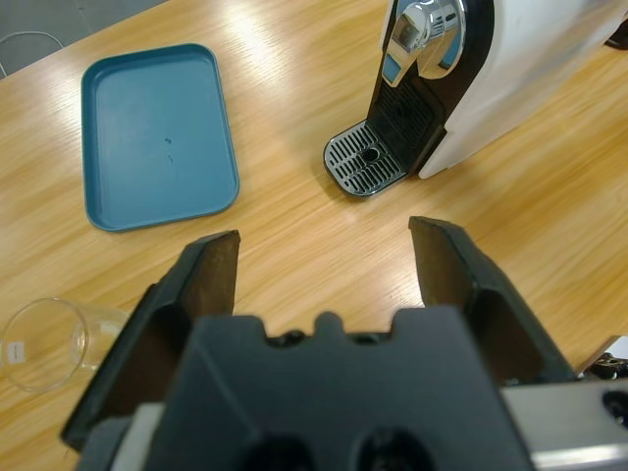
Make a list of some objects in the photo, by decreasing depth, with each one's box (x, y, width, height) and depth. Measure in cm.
blue tray: [82, 44, 157, 188]; 34.9 cm
clear glass cup: [0, 298, 128, 94]; 29.5 cm
white coffee machine: [324, 0, 304, 196]; 20.6 cm

